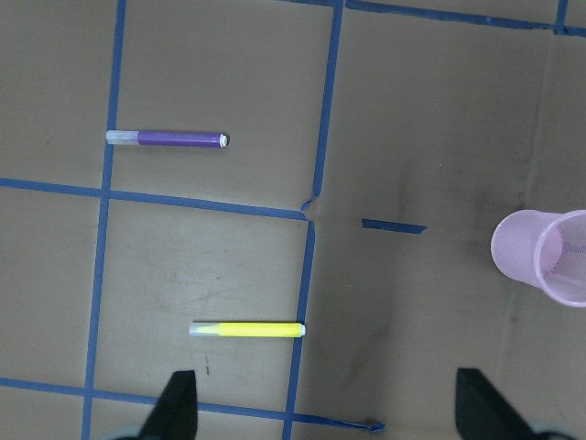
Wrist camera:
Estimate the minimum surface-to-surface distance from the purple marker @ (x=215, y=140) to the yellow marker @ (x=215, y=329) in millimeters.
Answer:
approximately 199 mm
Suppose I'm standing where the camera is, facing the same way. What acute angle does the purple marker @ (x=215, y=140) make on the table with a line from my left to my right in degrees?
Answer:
approximately 2 degrees
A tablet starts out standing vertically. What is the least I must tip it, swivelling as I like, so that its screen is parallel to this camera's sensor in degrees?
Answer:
approximately 86 degrees
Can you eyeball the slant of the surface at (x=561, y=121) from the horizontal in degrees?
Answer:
approximately 0 degrees
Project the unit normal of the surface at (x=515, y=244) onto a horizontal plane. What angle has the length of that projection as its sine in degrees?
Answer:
approximately 87 degrees
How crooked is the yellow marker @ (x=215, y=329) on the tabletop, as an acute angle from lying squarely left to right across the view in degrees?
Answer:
approximately 1 degree
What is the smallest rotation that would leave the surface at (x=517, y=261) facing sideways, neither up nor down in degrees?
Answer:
approximately 3 degrees
